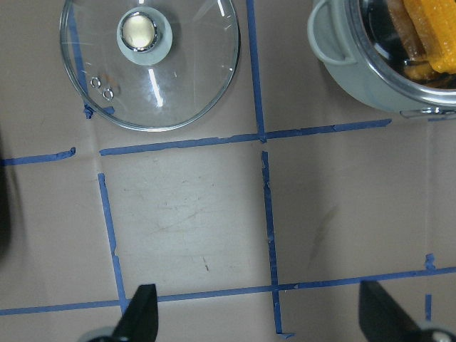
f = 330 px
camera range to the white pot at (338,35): 33.3 centimetres.
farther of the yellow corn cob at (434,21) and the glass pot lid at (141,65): The glass pot lid.
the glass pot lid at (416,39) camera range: 39.8 centimetres.
